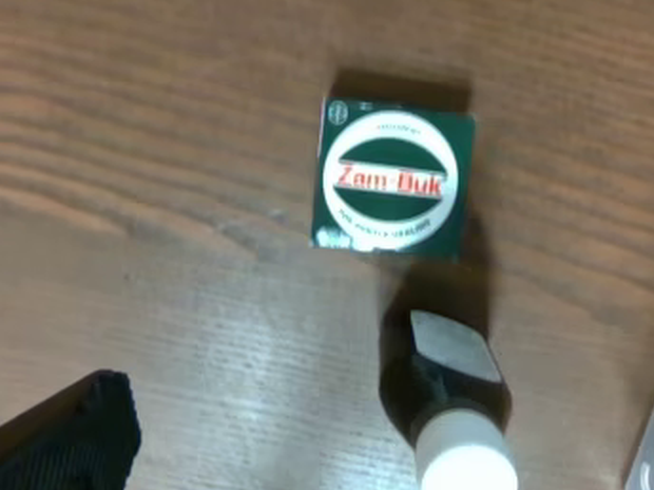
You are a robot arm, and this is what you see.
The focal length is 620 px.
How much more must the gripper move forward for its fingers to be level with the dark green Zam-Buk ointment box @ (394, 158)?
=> Something like 162 mm.
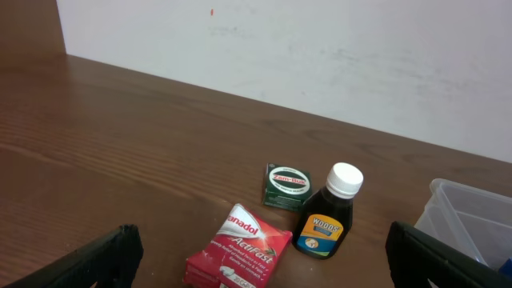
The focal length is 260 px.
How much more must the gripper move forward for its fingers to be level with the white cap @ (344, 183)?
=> Something like 121 mm.
